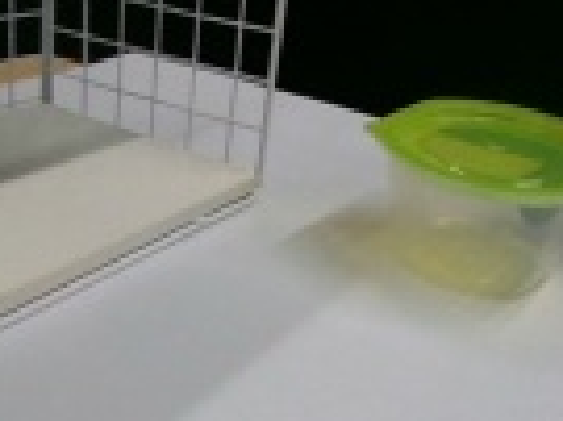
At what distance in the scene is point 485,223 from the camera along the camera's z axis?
0.42m

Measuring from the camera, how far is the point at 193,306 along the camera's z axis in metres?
0.38

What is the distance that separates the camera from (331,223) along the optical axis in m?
0.48

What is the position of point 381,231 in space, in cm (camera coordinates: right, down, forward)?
(5.0, 1.2, 47.8)

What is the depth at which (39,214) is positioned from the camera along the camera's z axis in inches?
15.82

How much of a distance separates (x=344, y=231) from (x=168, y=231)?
0.10 meters

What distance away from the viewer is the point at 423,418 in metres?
0.33

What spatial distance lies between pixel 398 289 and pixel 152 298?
115 millimetres

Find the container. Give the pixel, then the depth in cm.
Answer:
(494, 177), 41.5 cm

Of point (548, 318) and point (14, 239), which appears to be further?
point (548, 318)

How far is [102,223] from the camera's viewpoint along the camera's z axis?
406 mm

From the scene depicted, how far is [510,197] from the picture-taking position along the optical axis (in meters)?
0.40

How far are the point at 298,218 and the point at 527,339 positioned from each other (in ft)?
0.45

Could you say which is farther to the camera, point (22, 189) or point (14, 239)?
point (22, 189)

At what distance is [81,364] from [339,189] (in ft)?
0.77

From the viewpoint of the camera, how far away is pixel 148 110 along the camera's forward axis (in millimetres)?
590

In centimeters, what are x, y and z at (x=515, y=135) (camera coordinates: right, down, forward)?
(11.0, -3.5, 45.3)
